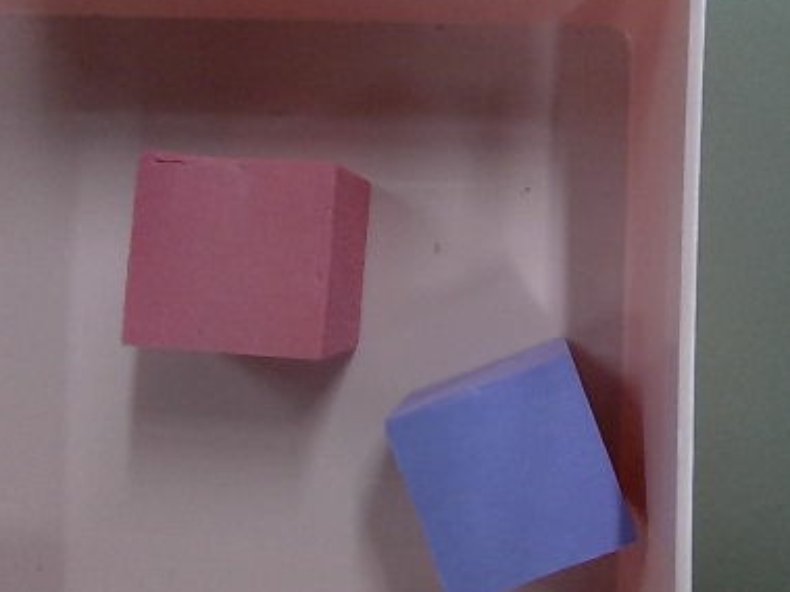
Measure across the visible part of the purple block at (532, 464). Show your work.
Physical size ≈ 6.1 cm
Opposite edges: (416, 508), (602, 439)
Size in pixels = √((602 − 416)² + (508 − 439)²) = 198 px
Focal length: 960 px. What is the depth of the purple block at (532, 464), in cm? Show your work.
Depth = focal length × physical size ÷ size in pixels = 960 × 6.1 ÷ 198 = 29.6 cm
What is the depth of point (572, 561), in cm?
29.3
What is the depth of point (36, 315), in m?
0.36
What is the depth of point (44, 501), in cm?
35.7
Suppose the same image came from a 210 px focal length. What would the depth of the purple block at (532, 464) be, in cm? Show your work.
Depth = focal length × physical size ÷ size in pixels = 210 × 6.1 ÷ 198 = 6.5 cm
